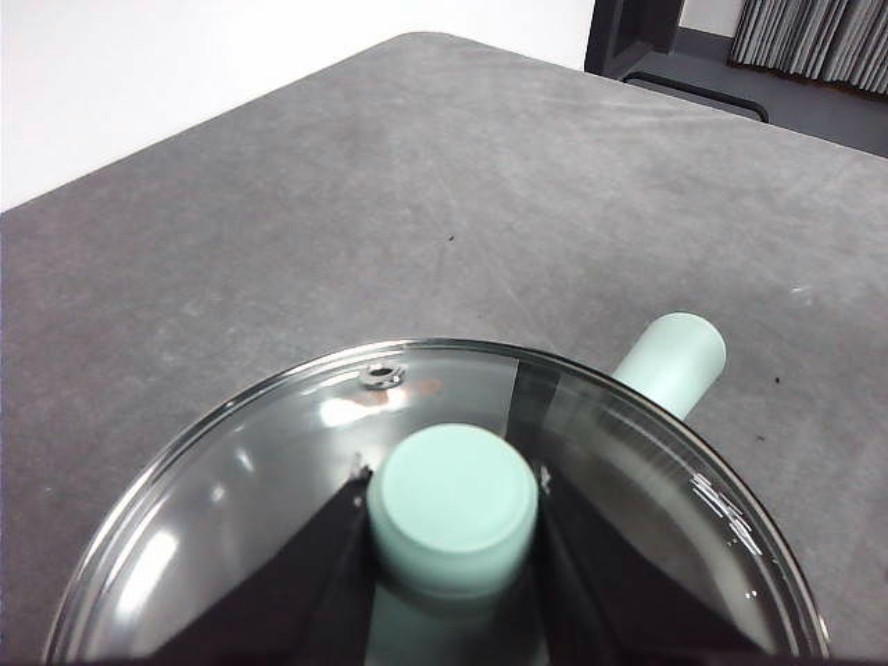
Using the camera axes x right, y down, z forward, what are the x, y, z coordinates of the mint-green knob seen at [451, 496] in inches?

(0.0, 1.0, 4.0)

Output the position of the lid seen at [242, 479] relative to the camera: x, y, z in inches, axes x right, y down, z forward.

(-2.1, 1.5, 6.3)

